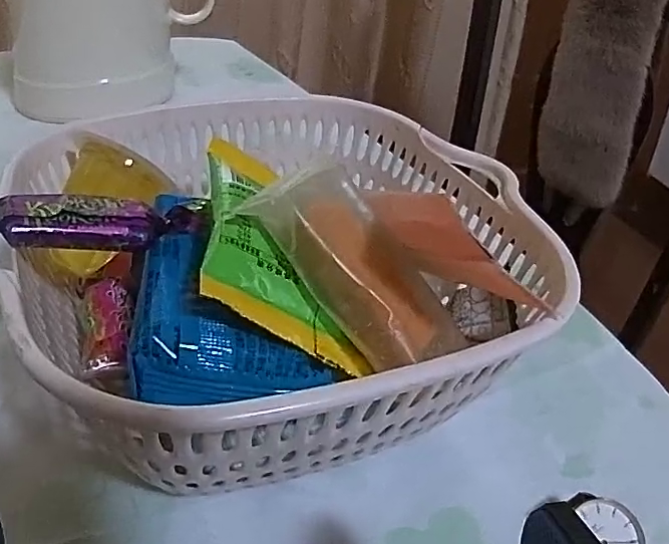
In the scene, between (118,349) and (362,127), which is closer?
(118,349)

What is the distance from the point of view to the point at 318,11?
1.083 metres

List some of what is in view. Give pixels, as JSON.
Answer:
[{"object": "basket", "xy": [288, 437]}, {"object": "wristwatch", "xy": [614, 534]}]

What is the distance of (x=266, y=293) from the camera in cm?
16.0

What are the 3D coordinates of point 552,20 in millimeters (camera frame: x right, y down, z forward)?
(559, -634, 1401)

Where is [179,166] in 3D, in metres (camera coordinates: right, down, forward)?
(-0.063, -0.044, 0.248)

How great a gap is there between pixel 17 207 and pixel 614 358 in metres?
0.250

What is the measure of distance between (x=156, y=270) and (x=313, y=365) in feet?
0.170

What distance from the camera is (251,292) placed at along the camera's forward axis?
0.514ft

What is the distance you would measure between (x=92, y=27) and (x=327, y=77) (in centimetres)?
85.5

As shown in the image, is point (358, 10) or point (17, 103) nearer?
point (17, 103)

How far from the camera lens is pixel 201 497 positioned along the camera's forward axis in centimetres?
17.8

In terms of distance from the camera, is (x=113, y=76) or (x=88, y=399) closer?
(x=88, y=399)

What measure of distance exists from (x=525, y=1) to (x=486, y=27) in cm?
55.1

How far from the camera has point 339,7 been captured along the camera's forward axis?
109.6 centimetres

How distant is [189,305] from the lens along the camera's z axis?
6.25 inches

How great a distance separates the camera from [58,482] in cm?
17.3

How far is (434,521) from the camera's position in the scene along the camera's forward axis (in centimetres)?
18.2
